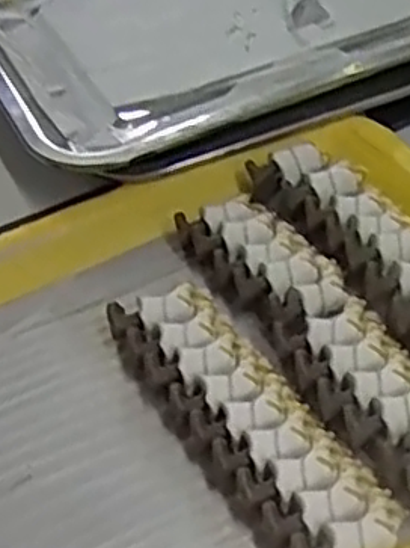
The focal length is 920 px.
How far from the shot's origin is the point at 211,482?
37.1cm

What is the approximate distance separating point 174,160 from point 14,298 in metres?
0.108

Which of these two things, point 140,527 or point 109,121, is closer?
point 140,527

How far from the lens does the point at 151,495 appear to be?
0.370 metres

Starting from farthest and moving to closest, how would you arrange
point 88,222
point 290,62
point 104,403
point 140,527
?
point 290,62 > point 88,222 > point 104,403 > point 140,527

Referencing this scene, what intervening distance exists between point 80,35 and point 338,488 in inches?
14.11

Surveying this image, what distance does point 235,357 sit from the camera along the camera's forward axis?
396mm

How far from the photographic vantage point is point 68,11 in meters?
0.616

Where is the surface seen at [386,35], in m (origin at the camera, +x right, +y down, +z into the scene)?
(0.109, -0.142, 0.553)

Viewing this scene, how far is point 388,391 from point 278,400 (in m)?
0.046

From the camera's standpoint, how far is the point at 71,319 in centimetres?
43.9

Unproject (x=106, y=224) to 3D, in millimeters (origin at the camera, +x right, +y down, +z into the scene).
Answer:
(-50, -25, 482)

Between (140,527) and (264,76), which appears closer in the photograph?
(140,527)

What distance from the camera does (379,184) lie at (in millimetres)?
475

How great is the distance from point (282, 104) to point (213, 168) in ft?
0.178

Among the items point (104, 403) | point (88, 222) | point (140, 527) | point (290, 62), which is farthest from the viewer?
point (290, 62)

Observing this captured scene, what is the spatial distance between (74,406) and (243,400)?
78mm

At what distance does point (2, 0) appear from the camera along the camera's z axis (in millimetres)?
638

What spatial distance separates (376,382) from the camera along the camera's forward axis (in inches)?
14.60

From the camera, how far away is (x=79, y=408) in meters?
0.407

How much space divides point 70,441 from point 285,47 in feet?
0.949

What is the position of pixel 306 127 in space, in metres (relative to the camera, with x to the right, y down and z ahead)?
(0.055, -0.078, 0.499)

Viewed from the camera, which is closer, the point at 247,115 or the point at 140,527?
the point at 140,527
